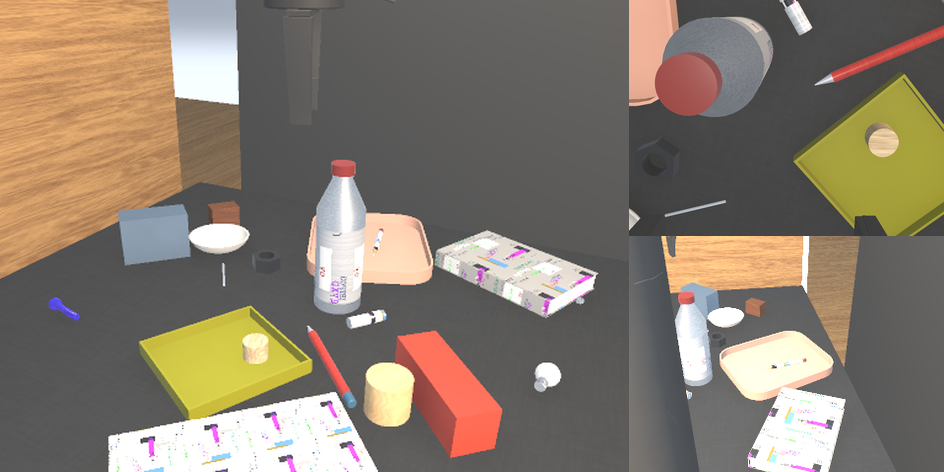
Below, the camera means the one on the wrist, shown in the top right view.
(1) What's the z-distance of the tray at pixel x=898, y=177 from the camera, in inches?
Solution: 15.8
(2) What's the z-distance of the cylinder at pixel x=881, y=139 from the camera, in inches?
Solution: 14.5
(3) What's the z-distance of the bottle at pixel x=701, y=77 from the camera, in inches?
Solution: 7.3
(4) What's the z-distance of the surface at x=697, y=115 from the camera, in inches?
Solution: 15.4
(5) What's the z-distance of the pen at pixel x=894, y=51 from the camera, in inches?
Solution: 14.2
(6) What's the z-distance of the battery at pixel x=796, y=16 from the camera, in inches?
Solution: 13.8
